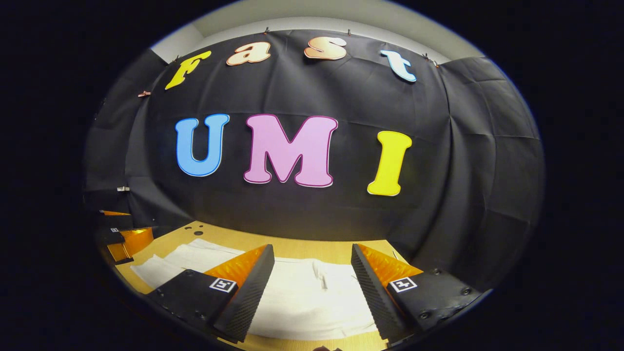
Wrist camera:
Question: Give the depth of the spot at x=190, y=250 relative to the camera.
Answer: About 431 mm from the camera.

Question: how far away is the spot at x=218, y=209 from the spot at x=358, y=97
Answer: Close to 855 mm.

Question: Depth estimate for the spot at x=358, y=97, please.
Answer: Estimated at 503 mm.

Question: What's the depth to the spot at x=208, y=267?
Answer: Around 368 mm.

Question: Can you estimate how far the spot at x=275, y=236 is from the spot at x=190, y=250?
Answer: I get 428 mm.

